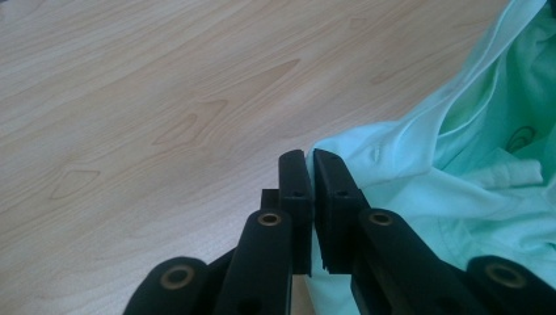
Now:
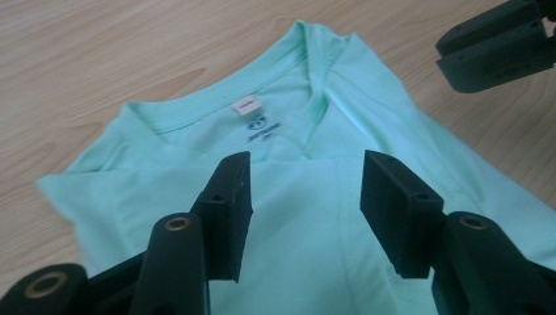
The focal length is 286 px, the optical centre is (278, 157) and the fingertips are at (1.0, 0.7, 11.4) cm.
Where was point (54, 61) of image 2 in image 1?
[181, 49]
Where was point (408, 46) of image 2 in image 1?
[457, 46]
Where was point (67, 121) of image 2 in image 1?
[201, 98]
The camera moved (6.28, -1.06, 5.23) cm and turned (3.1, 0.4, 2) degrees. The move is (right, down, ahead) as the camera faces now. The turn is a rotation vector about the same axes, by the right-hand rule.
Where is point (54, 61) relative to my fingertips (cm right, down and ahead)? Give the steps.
Same point in image 1: (181, 49)
Lens distortion: small
Corrected for the turn = (181, 49) rotated by (-3.1, -0.4, -2) degrees = (177, 70)
Shift in x = 177 - 54 = 123 px
Pixels from centre = 177 - 278 = -101 px
Depth = (focal length · move right - pixels from centre · move ahead) / shift = (286 · 6.28 - (-101) · 5.23) / 123 = (1796.08 - (-528.23)) / 123 = 2324.31 / 123 = 18.9 cm
Right of the camera ≈ -15.0 cm
Down from the camera ≈ -6.5 cm
Offset = (right, down, depth) - fingertips = (-15.0, -6.5, 18.9) - (1.0, 0.7, 11.4) = (-16.0, -7.2, 7.5) cm
Between the fingers? no
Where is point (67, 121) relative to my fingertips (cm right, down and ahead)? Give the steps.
Same point in image 1: (201, 98)
Lens distortion: small
Corrected for the turn = (201, 98) rotated by (-3.1, -0.4, -2) degrees = (198, 117)
Shift in x = 198 - 67 = 131 px
Pixels from centre = 198 - 278 = -80 px
Depth = (focal length · move right - pixels from centre · move ahead) / shift = (286 · 6.28 - (-80) · 5.23) / 131 = (1796.08 - (-418.4)) / 131 = 2214.48 / 131 = 16.9 cm
Right of the camera ≈ -12.6 cm
Down from the camera ≈ -2.2 cm
Offset = (right, down, depth) - fingertips = (-12.6, -2.2, 16.9) - (1.0, 0.7, 11.4) = (-13.6, -2.9, 5.5) cm
Between the fingers? no
